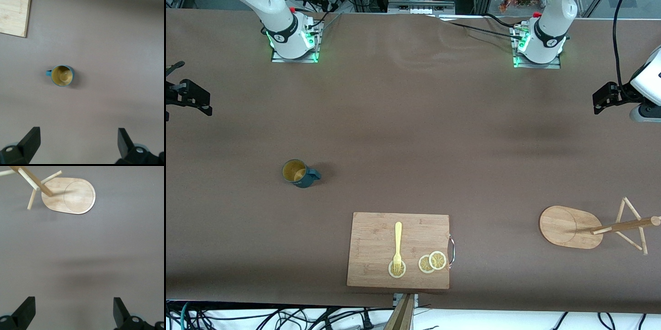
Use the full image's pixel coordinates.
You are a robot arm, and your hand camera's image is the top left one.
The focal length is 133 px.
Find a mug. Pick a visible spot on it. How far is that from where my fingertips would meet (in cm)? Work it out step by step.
Where the fingertips would meet: at (80, 130), depth ≈ 16.4 cm
Mug: at (61, 75), depth ≈ 58.3 cm
Forward = object depth - fingertip depth = 58.3 - 16.4 = 41.9 cm
Right of the fingertips ≈ -10.8 cm
Down from the fingertips ≈ -9.0 cm
Total distance = √(forward² + right² + down²) = √(41.9² + (-10.8)² + (-9.0)²) = 44.2 cm
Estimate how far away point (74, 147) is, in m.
0.632
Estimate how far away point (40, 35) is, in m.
0.560
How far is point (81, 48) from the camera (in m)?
0.568
